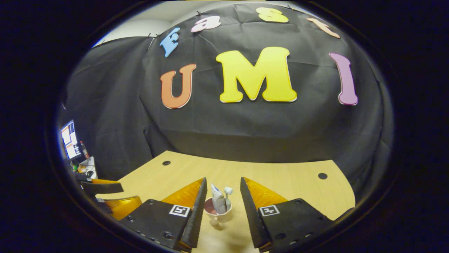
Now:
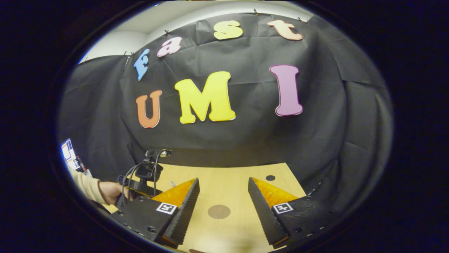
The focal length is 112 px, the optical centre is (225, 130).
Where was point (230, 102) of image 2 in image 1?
[291, 80]
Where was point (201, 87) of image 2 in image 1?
[252, 60]
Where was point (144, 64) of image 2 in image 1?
[174, 41]
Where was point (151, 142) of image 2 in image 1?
[175, 126]
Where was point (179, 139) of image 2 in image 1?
[217, 123]
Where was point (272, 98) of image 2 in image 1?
[334, 84]
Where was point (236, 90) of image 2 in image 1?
[295, 69]
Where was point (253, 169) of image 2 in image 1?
[302, 166]
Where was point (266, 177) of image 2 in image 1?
[318, 176]
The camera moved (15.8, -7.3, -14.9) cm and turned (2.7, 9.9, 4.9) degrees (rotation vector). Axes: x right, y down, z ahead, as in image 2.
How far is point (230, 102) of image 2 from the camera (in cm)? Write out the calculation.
Same point in image 1: (291, 80)
Lens distortion: too large to triangulate
Depth by eye ≈ 57.5 cm
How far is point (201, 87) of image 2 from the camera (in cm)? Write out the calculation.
Same point in image 1: (252, 60)
Lens distortion: too large to triangulate
Depth by eye ≈ 59.1 cm
